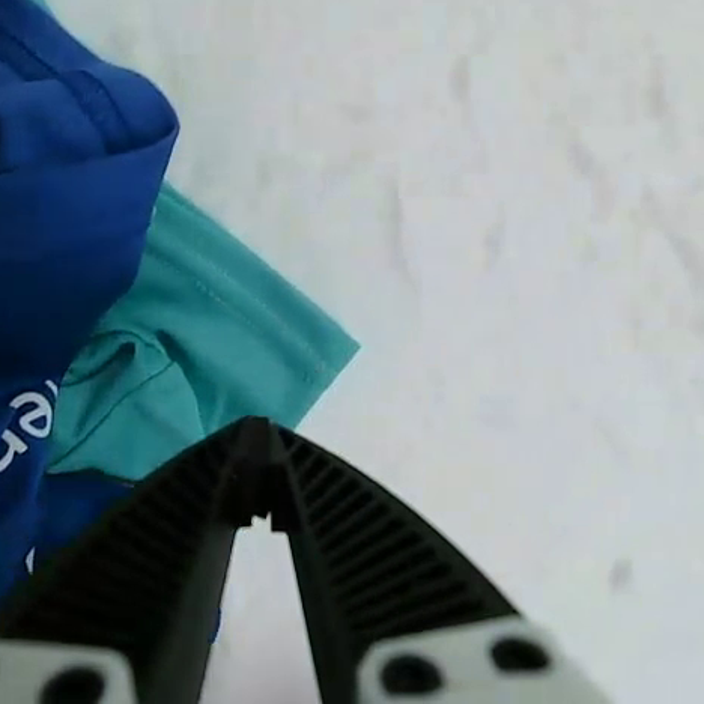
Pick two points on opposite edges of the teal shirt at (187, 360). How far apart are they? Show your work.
Real size ≈ 7.3 cm
Edge pixels: (101, 468), (264, 264)
Size in pixels = √((264 − 101)² + (468 − 264)²) = 261 px
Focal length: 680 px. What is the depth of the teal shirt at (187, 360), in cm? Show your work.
Distance = focal length × real size ÷ size in pixels = 680 × 7.3 ÷ 261 = 19.0 cm
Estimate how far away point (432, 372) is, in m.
0.189
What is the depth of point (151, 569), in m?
0.092
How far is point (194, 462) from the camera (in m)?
0.117
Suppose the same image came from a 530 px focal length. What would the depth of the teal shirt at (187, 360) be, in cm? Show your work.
Distance = focal length × real size ÷ size in pixels = 530 × 7.3 ÷ 261 = 14.8 cm
